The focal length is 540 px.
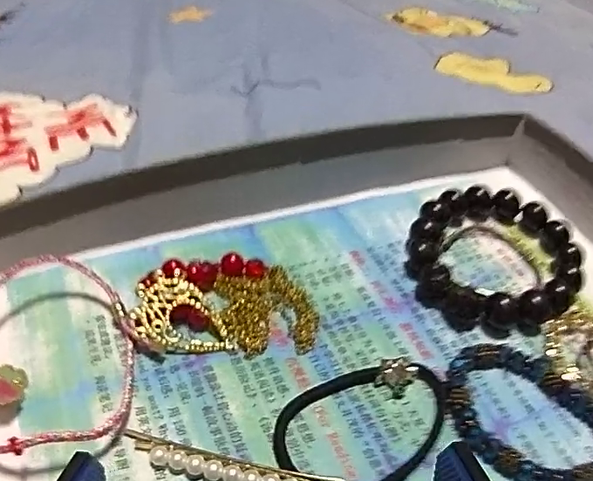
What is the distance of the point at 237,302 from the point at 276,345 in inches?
0.90

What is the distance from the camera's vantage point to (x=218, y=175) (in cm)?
21.6

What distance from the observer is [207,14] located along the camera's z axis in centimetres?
47.3

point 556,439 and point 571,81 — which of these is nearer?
point 556,439

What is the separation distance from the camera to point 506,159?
0.278 meters

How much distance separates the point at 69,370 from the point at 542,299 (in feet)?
0.573

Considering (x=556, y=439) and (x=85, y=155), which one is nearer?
(x=556, y=439)

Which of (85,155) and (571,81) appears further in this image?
(571,81)

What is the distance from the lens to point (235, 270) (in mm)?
201

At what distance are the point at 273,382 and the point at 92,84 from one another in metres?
0.264

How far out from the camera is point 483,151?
269 millimetres

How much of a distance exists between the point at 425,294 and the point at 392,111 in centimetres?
16.2

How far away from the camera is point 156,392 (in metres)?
0.162

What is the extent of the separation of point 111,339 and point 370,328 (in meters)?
0.092

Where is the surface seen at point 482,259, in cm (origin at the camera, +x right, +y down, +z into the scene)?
(8.1, 0.7, 22.5)

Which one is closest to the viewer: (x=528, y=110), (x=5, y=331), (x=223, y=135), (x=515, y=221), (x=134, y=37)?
(x=5, y=331)

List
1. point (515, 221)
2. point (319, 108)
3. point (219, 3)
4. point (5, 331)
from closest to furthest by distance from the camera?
1. point (5, 331)
2. point (515, 221)
3. point (319, 108)
4. point (219, 3)

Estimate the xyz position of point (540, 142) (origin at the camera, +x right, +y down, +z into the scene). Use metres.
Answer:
(0.128, -0.055, 0.262)

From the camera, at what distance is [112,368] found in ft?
0.549

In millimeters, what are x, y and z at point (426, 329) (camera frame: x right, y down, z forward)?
(48, 32, 191)

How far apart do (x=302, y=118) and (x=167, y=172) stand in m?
0.125

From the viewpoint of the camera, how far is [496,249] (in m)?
0.231

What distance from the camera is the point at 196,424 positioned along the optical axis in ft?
0.505
